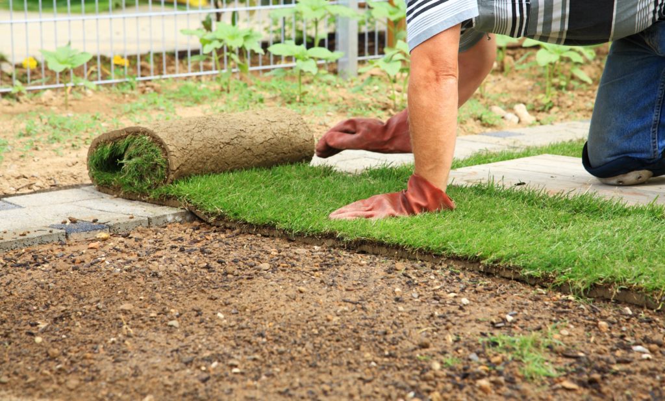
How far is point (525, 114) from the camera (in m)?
6.012
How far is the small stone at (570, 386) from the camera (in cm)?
177.1
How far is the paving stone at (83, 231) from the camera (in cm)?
293.2
